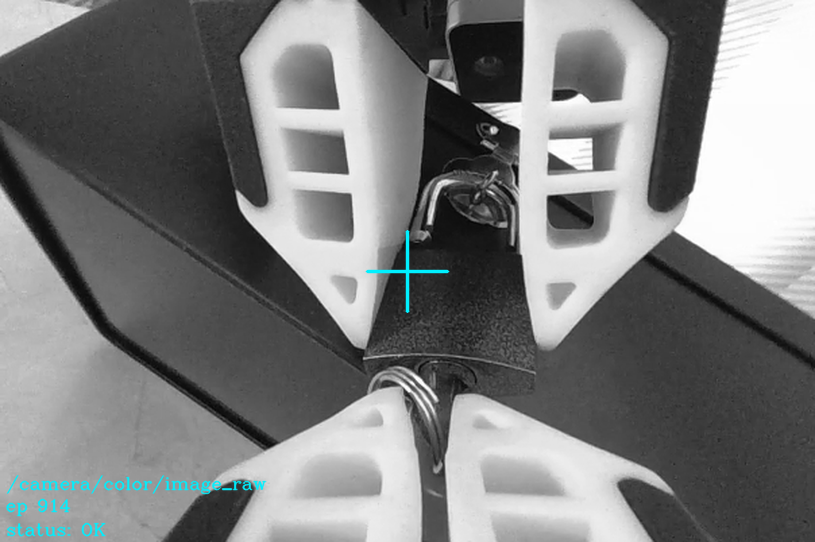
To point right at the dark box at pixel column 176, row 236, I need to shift 6.1 centimeters to the left and 1.4 centimeters up.
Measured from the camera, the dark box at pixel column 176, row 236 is 12.6 centimeters away.
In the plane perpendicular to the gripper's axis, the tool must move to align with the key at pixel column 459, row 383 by 0.5 centimeters to the right and 0.3 centimeters up.
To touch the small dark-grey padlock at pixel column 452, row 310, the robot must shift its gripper 0.4 centimeters to the right, 1.3 centimeters up and 1.5 centimeters forward.
